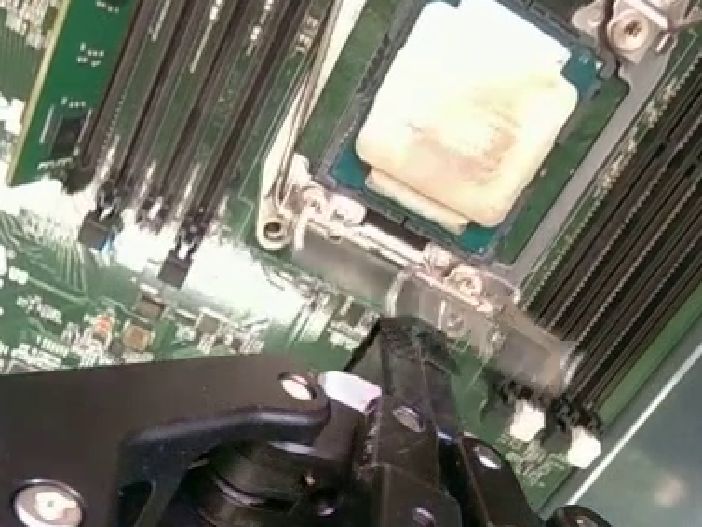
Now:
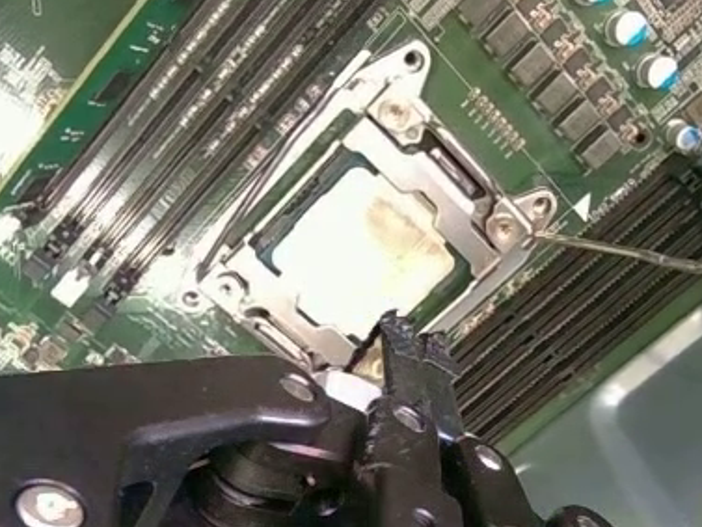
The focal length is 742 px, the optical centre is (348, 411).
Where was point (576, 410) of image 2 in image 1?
out of view
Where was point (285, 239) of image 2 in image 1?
[366, 122]
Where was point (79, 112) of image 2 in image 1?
[88, 20]
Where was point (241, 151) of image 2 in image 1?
[288, 29]
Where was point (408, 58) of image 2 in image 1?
out of view
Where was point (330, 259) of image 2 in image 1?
[425, 133]
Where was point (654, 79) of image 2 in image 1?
out of view
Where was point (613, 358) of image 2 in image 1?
out of view
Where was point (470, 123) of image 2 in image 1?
out of view
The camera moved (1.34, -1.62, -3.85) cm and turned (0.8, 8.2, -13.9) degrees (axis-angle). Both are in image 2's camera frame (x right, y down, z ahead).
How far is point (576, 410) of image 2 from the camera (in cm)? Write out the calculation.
Same point in image 1: out of view, so can't triangulate
Estimated depth ~ 25.2 cm
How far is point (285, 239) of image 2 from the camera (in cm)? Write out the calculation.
Same point in image 1: (366, 122)
Lens distortion: small
With the camera's turn undone = (366, 122) rotated by (-0.8, -8.2, 13.9) degrees = (328, 134)
Disparity in y = 134 - 239 = -105 px
Pixels from centre = 134 - 411 = -277 px
Depth = (focal length * move down - pixels from centre * move ahead) / disparity = (742 * (-1.62) - (-277) * (-3.85)) / (-105) = (-1202.04 - 1066.45) / (-105) = -2268.49 / (-105) = 21.6 cm
